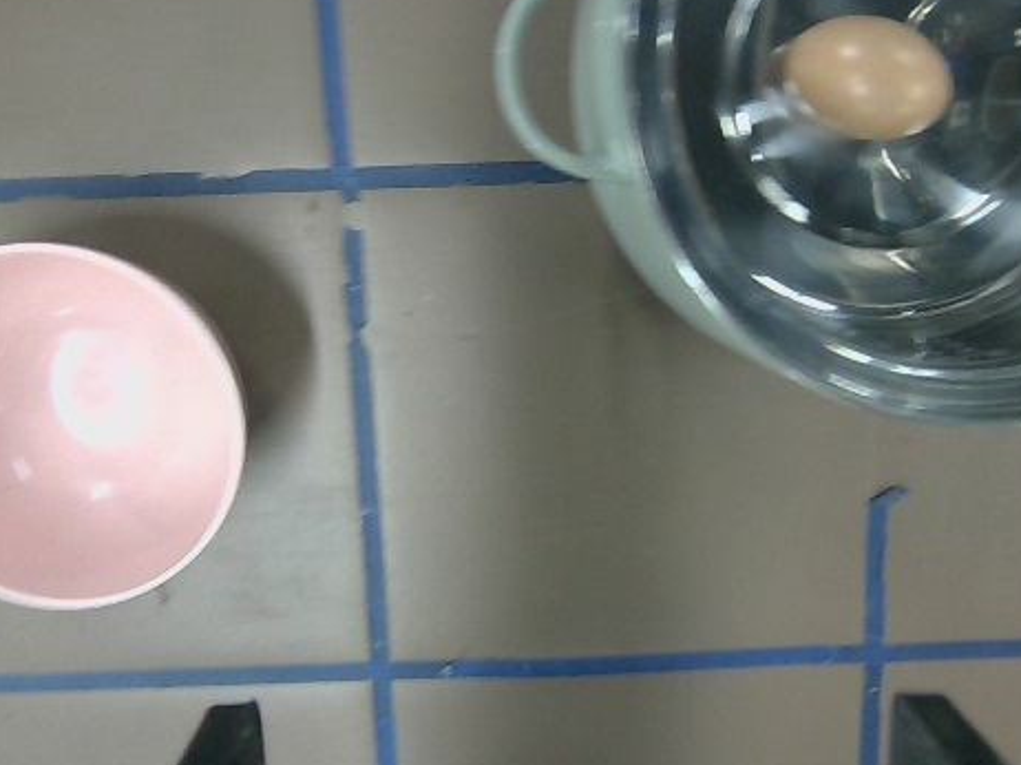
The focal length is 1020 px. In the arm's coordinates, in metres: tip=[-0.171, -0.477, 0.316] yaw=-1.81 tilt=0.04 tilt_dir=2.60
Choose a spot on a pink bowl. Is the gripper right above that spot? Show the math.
Pink bowl: at (49, 401)
Going straight down, the gripper lands at: (529, 385)
Error right in the image ≈ -0.215 m
Error up in the image ≈ 0.000 m
Image right, in the arm's axes = (cos(yaw), sin(yaw)) = (cos(-1.81), sin(-1.81)) = (-0.237, -0.972)
Image up, in the arm's axes = (-sin(yaw), cos(yaw)) = (0.972, -0.237)
Move = error right × image right + error up × image up = -0.215 × (-0.237, -0.972) + 0.000 × (0.972, -0.237) = (0.051, 0.209) m
Goal = tip + move = (-0.171, -0.477) + (0.051, 0.209) = (-0.120, -0.268) m
Length of the move = √(0.051² + 0.209²) = 0.215 m
Lined up (within 0.02 m)? 0.215 ≥ 0.02, so no
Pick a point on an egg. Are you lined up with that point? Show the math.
Egg: at (874, 80)
Going straight down, the gripper lands at: (529, 385)
Error right in the image ≈ 0.122 m
Error up in the image ≈ 0.121 m
Image right, in the arm's axes = (cos(yaw), sin(yaw)) = (cos(-1.81), sin(-1.81)) = (-0.237, -0.972)
Image up, in the arm's axes = (-sin(yaw), cos(yaw)) = (0.972, -0.237)
Move = error right × image right + error up × image up = 0.122 × (-0.237, -0.972) + 0.121 × (0.972, -0.237) = (0.089, -0.147) m
Goal = tip + move = (-0.171, -0.477) + (0.089, -0.147) = (-0.082, -0.624) m
Length of the move = √(0.089² + (-0.147)²) = 0.172 m
Lined up (within 0.02 m)? 0.172 ≥ 0.02, so no
